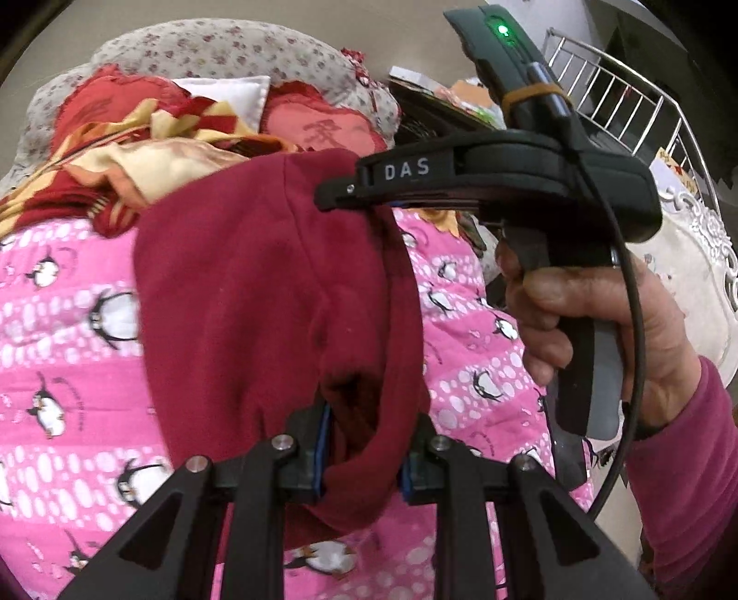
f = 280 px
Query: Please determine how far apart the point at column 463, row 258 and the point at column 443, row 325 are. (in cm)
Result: 25.1
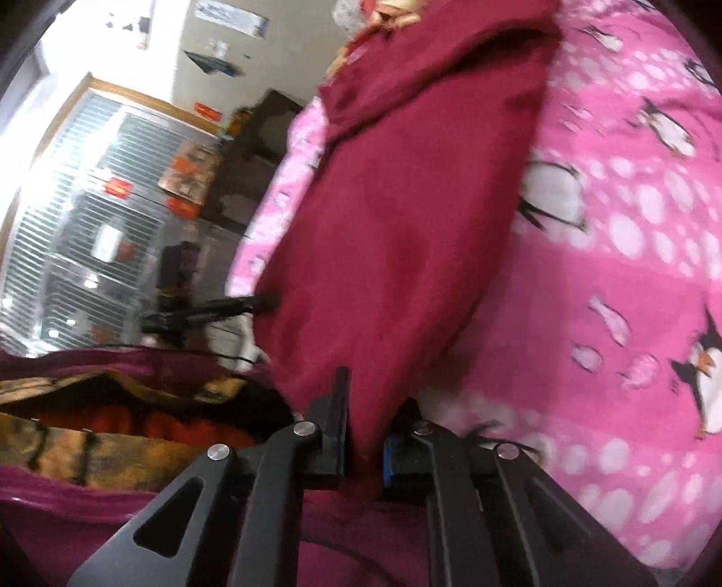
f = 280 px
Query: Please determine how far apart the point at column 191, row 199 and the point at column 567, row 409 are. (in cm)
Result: 237.8
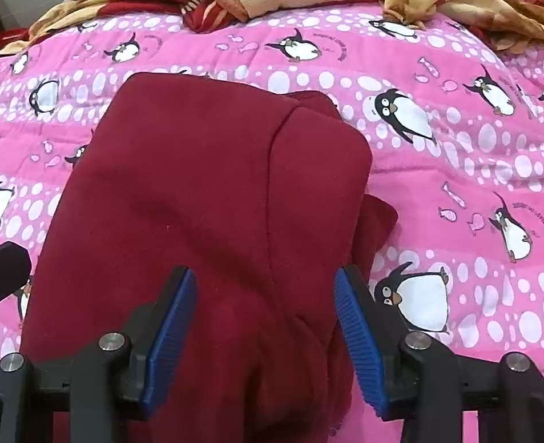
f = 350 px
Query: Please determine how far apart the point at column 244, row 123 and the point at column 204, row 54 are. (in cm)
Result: 14.4
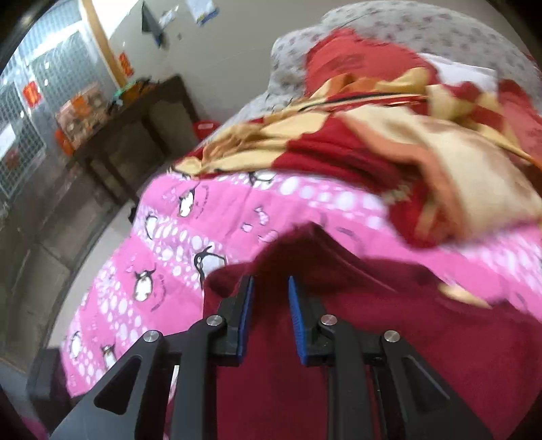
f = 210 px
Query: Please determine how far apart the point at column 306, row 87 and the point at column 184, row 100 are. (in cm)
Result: 124.5
